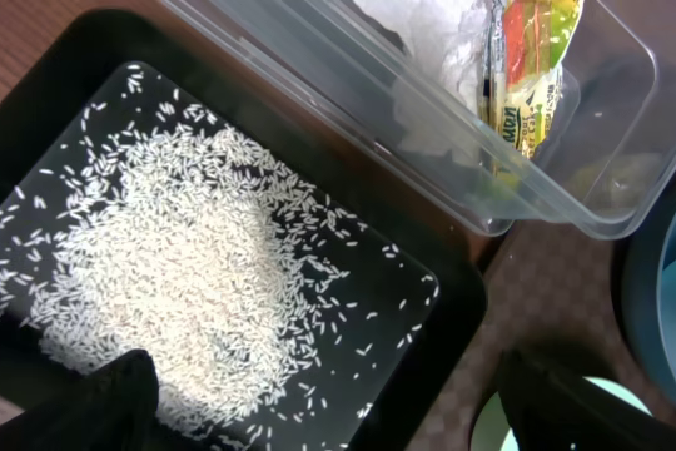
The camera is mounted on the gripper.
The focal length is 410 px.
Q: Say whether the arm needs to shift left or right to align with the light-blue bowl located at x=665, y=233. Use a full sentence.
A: To center on the light-blue bowl located at x=665, y=233, the arm must translate right.
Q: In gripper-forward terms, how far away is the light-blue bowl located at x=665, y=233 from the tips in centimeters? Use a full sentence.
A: Along where the gripper points, the separation between its tips and the light-blue bowl located at x=665, y=233 is 16.2 cm.
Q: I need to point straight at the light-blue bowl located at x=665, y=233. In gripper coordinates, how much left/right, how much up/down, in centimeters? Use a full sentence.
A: The alignment correction needed for the light-blue bowl located at x=665, y=233 in the end effector's frame is 22.2 cm to the right and 4.7 cm down.
